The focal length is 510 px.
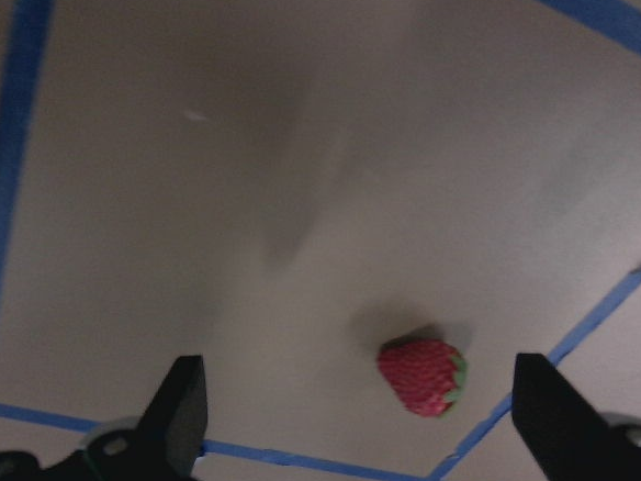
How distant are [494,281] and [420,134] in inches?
2.94

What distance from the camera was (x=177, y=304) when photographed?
0.199 metres

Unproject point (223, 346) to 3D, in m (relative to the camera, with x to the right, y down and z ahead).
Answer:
(-0.041, 0.044, 0.214)

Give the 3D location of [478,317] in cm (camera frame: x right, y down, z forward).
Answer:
(6.7, 3.3, 21.8)

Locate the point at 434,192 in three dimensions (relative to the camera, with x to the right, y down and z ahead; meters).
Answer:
(0.040, -0.017, 0.180)

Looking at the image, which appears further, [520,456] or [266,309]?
[520,456]

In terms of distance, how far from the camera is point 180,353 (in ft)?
0.703

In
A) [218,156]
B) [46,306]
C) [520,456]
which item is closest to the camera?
[218,156]

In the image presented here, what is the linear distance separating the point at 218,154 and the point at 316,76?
0.040 m

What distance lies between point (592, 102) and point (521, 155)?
1.03 inches

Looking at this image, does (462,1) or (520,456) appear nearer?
(462,1)

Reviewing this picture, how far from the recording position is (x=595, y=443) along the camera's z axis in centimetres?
10.2

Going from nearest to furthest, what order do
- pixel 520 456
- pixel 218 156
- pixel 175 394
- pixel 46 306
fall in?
pixel 175 394 → pixel 218 156 → pixel 46 306 → pixel 520 456

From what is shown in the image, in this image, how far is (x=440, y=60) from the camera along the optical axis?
15.3 centimetres

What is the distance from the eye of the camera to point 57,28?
139 millimetres

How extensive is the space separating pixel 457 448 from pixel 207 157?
0.208m

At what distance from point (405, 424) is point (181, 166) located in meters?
0.173

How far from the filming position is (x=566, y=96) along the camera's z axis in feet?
0.535

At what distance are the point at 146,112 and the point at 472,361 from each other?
17.3cm

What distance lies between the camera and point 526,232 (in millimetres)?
193

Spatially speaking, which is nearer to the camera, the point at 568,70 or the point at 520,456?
the point at 568,70

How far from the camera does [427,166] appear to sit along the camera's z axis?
173 mm

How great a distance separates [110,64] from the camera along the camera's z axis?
0.478 feet
